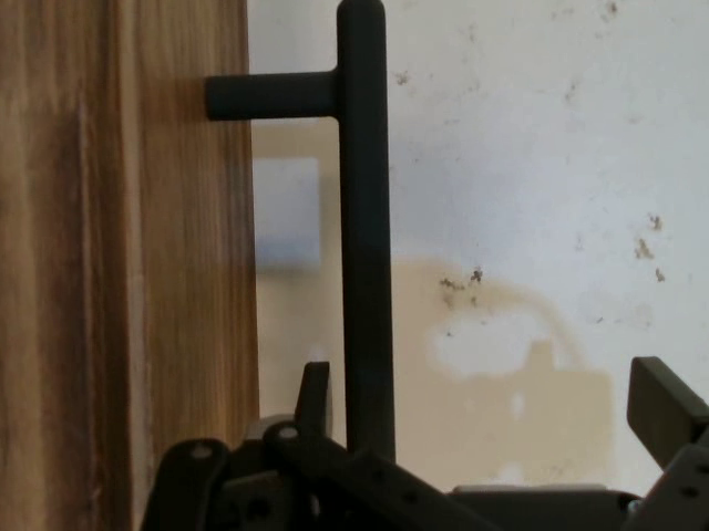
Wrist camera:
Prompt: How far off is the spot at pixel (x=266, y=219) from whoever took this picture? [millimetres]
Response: 277 mm.

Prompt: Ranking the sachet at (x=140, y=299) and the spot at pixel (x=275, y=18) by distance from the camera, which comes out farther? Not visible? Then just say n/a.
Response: n/a

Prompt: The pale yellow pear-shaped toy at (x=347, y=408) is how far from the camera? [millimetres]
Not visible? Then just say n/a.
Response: n/a

